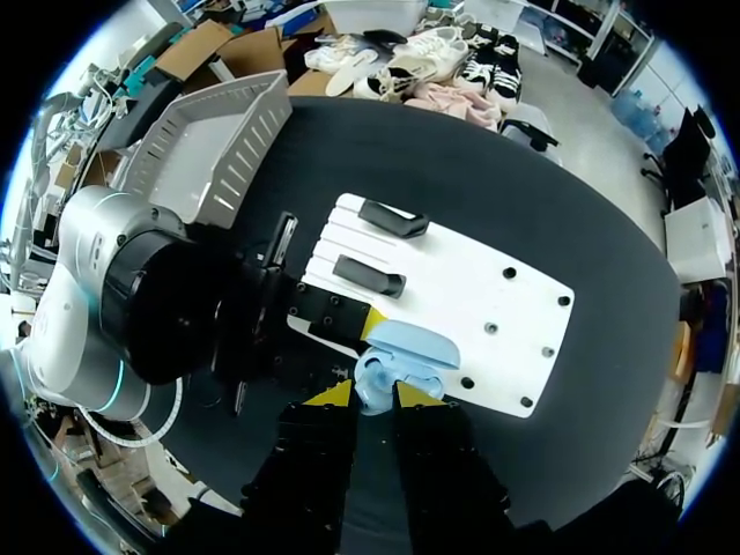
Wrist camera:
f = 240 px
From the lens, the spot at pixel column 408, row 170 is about 0.262 m away.
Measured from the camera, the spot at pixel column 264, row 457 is 0.249 m away.
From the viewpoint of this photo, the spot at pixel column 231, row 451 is 0.254 m away.
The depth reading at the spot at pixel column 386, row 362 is 0.106 m.
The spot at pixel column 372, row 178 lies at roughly 0.265 m from the camera.
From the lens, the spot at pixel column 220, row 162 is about 0.205 m away.
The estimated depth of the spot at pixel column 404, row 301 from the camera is 0.240 m.
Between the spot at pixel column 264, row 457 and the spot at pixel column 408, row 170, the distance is 0.415 m.
